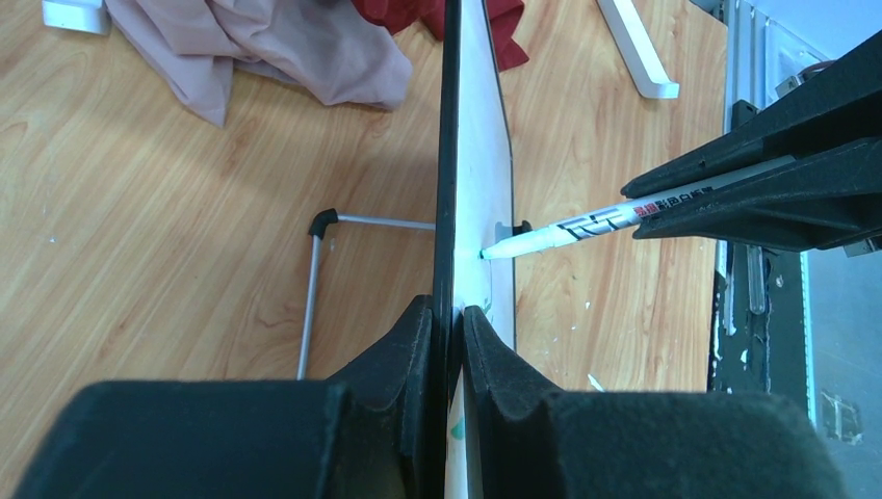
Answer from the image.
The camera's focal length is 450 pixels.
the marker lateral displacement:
0.067 m right
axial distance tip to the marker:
0.040 m
